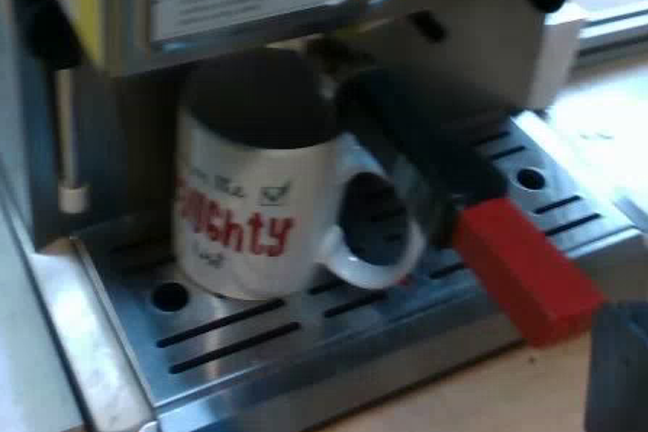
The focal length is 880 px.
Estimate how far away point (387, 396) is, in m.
0.454
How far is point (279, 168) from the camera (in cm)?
36.2
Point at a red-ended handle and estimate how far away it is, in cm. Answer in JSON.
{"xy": [551, 300], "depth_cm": 25.0}
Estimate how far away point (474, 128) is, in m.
0.535
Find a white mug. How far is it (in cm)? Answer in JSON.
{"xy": [258, 192], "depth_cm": 37.1}
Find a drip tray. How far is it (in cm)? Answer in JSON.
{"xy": [238, 377], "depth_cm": 38.7}
